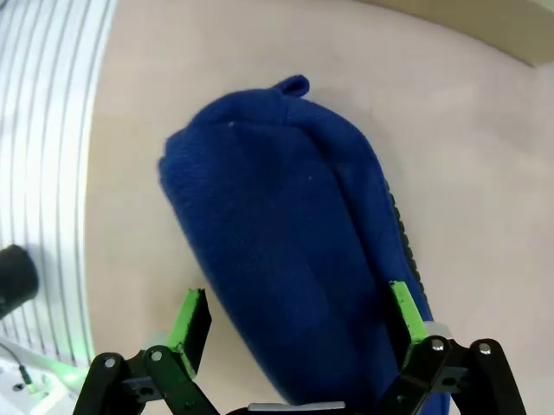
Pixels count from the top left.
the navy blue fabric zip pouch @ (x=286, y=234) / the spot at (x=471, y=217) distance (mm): 123
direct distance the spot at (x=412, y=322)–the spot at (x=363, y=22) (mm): 151
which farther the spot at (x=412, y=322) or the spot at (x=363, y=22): spot at (x=363, y=22)
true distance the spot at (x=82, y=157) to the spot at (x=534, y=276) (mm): 438
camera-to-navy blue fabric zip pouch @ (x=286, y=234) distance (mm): 118
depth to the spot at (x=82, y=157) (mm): 301
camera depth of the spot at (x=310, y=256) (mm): 125
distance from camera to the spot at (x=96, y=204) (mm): 165
